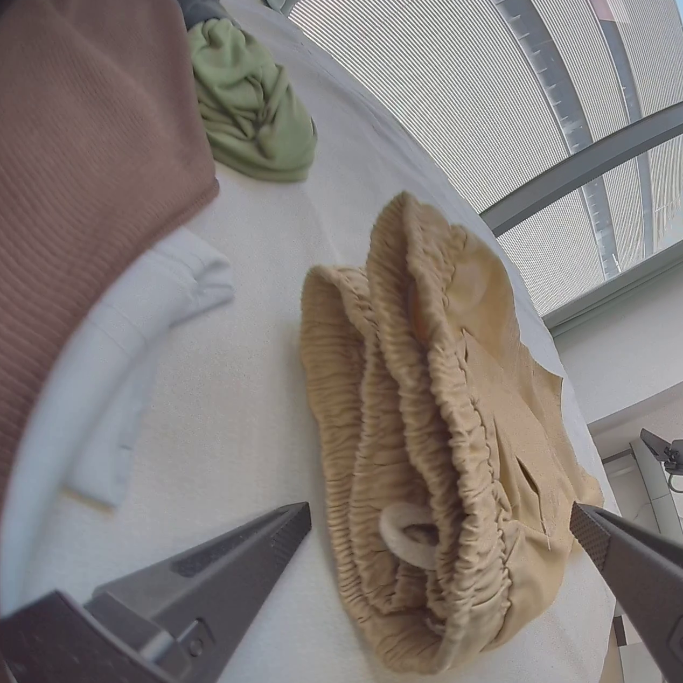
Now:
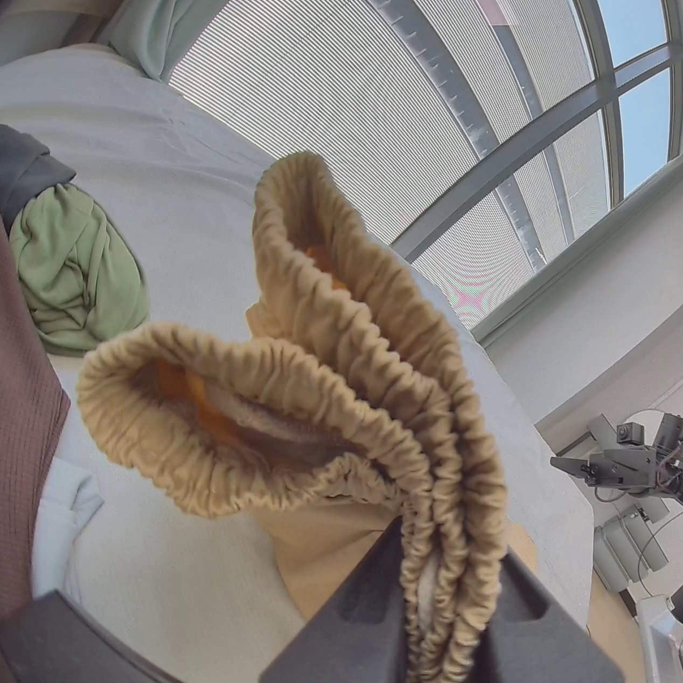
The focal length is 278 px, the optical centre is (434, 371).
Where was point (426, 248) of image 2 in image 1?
[506, 229]
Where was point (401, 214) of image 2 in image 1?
[488, 193]
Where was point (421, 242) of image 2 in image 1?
[502, 223]
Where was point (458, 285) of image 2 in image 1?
[530, 275]
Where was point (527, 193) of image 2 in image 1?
[612, 197]
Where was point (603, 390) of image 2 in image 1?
[652, 413]
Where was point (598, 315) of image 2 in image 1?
[663, 334]
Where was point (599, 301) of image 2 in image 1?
[668, 320]
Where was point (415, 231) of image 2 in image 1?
[498, 213]
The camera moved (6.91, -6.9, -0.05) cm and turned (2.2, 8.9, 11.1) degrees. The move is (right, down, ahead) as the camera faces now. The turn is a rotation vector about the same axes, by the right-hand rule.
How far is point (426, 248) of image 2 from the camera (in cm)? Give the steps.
Match in image 1: (506, 229)
Lens distortion: too large to triangulate
Estimated depth ≈ 140.4 cm
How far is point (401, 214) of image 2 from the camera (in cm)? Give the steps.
Match in image 1: (488, 193)
Lens distortion: too large to triangulate
Estimated depth ≈ 130.1 cm
